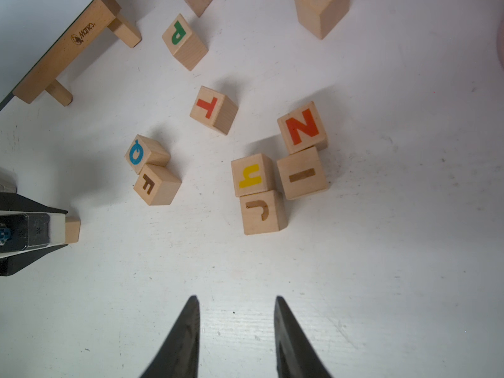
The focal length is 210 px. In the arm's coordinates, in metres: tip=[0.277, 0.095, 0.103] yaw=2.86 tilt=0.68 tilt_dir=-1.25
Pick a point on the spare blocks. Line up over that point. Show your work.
Spare blocks: at (263, 213)
Going straight down, the gripper lands at: (285, 259)
Gap right in the image ≈ -0.010 m
Gap up in the image ≈ 0.038 m
Image right, in the arm's axes = (cos(yaw), sin(yaw)) = (cos(2.86), sin(2.86)) = (-0.961, 0.278)
Image up, in the arm's axes = (-sin(yaw), cos(yaw)) = (-0.278, -0.961)
Move = gap right * image right + gap up * image up = -0.010 * (-0.961, 0.278) + 0.038 * (-0.278, -0.961) = (-0.001, -0.039) m
New position = tip + move = (0.277, 0.095) + (-0.001, -0.039) = (0.276, 0.056) m
Length of the move = sqrt((-0.001)^2 + (-0.039)^2) = 0.039 m
Lined up before moving (within 0.02 m)? 0.039 >= 0.02, so no
